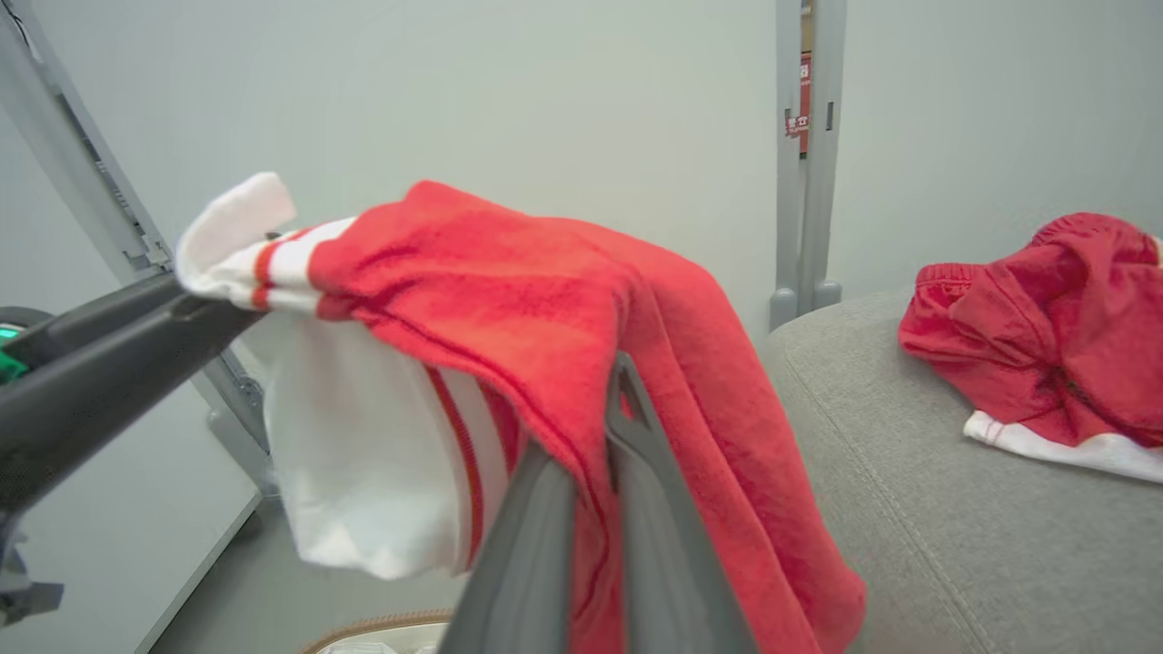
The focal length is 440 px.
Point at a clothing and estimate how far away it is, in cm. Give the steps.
Position in the image: (1031, 325)
Opposite edges: (1030, 242), (1030, 455)
Size in pixels = 455 - 242 = 213 px
Physical size ~ 12.4 cm
Depth = focal length * physical size / size in pixels = 440 * 12.4 / 213 = 25.6 cm
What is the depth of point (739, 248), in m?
0.68
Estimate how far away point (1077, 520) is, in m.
0.21
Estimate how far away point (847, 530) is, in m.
0.28
